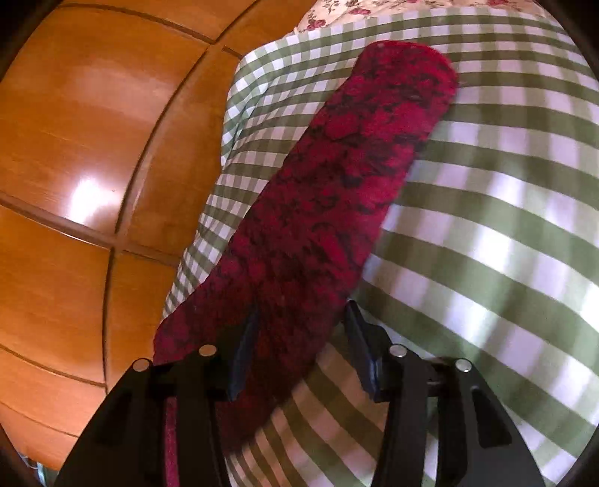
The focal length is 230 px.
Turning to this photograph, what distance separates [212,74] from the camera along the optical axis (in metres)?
0.311

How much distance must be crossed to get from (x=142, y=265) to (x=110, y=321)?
155 mm

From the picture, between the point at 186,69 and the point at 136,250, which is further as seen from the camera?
the point at 136,250

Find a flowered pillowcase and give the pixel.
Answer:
[374,7]

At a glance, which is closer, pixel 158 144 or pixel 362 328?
pixel 362 328

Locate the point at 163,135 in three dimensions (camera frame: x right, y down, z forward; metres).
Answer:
(-0.227, -0.193, 0.311)

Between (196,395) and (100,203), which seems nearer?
(196,395)

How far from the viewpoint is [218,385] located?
6.4 centimetres

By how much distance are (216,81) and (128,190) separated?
0.825 ft

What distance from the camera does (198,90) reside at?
0.310 metres

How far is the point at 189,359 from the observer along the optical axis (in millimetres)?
72

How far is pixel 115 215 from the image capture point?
30.7 centimetres

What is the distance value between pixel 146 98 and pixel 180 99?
6.4 cm

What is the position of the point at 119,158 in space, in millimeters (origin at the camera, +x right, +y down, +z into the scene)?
(-293, -150, 276)

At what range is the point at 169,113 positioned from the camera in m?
0.301

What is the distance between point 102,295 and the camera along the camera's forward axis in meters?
0.327

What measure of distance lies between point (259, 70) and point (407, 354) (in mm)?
374

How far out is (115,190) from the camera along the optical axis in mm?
293
